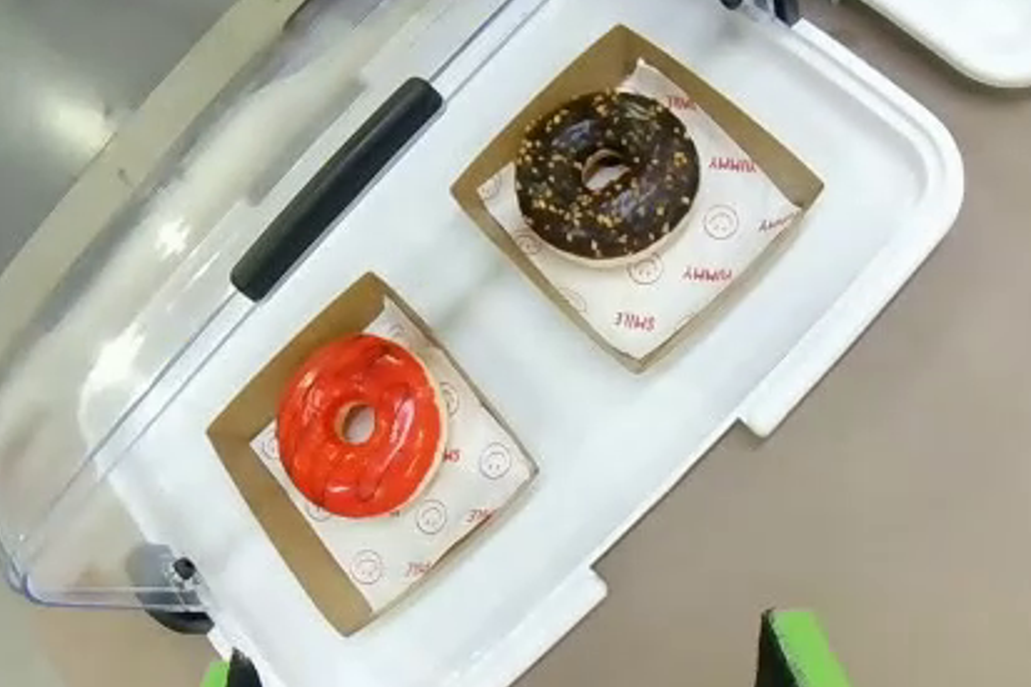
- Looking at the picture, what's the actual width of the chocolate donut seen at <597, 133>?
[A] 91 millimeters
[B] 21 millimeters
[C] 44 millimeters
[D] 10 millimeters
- A
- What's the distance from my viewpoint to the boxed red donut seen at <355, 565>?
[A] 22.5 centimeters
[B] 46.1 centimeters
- B
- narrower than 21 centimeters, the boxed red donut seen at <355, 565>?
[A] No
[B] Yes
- B
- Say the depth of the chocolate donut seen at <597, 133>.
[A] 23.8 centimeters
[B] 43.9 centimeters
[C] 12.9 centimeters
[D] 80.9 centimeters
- B
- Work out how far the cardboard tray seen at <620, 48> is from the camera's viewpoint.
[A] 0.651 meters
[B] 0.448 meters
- B
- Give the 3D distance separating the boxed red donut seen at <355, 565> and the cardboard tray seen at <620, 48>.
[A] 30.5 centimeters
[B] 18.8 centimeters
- A
